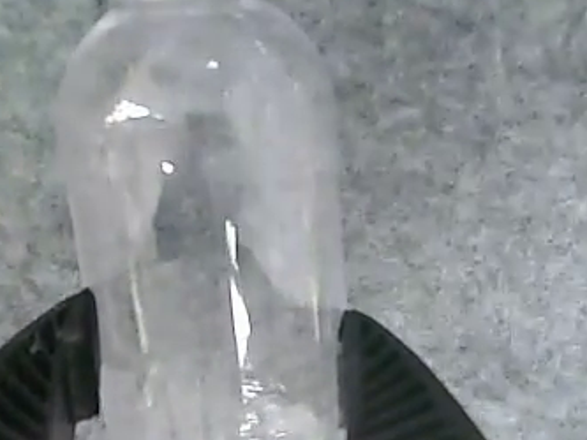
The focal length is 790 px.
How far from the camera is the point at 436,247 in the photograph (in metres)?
0.143

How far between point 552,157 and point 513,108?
12 mm

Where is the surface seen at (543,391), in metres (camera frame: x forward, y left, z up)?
(0.157, -0.047, -0.033)

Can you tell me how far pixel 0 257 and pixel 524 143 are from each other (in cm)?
9.1

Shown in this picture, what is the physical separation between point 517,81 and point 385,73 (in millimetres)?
22

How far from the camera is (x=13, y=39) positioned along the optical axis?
0.120 metres

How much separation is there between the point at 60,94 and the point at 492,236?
7.8 cm

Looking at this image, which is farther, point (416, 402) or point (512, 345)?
point (512, 345)

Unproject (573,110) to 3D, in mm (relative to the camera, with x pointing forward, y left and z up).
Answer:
(137, -46, 18)

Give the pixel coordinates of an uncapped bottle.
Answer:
[196,220]

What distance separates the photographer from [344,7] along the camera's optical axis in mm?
126

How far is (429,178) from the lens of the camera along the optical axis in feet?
0.453

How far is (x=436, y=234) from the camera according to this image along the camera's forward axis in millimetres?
142

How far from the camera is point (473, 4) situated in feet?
0.422

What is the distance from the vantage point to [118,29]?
4.57 inches

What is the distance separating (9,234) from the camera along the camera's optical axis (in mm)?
131
